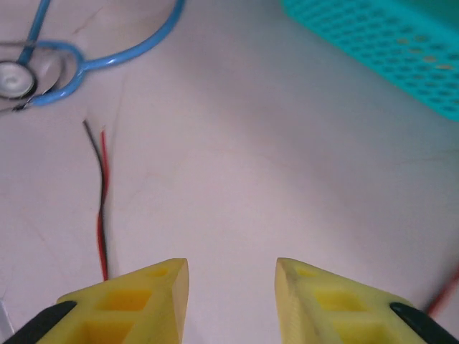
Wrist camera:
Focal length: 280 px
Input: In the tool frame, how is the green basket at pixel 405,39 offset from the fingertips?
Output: right 4.2 in; up 2.7 in; forward 4.8 in
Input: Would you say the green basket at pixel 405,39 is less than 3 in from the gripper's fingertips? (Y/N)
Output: N
